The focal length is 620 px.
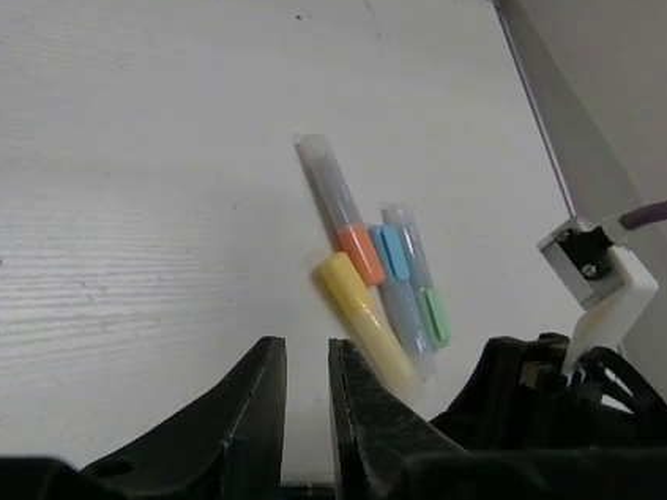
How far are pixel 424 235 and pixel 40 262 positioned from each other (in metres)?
0.307

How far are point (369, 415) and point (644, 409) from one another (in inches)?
8.09

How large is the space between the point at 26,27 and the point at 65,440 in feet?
0.732

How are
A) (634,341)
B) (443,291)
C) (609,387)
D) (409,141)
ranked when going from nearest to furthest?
(609,387) < (443,291) < (409,141) < (634,341)

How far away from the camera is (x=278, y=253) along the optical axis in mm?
402

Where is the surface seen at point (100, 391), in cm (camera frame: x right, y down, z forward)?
(-11.3, 6.9, 29.3)

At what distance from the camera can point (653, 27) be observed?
737mm

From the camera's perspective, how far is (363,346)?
42.0 cm

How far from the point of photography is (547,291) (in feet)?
2.038

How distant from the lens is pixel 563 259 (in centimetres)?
27.4

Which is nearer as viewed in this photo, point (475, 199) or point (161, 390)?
point (161, 390)

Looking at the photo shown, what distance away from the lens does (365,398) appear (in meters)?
0.100

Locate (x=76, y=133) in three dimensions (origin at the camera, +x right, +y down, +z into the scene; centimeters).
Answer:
(-14.0, -6.3, 33.7)

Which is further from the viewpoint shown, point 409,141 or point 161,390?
point 409,141

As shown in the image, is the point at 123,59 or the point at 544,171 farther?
the point at 544,171

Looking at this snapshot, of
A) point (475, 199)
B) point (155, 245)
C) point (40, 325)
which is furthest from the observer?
point (475, 199)

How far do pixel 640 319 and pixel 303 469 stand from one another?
0.558 metres

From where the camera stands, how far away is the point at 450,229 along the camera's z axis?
54.3 centimetres

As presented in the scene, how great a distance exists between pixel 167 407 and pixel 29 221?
115 mm

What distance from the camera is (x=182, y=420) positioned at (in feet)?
0.301

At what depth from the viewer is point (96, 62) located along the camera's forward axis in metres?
0.363

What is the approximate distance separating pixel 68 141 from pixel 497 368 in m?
0.249

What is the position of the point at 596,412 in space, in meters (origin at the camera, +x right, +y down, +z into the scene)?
(0.110, 0.068, 0.254)
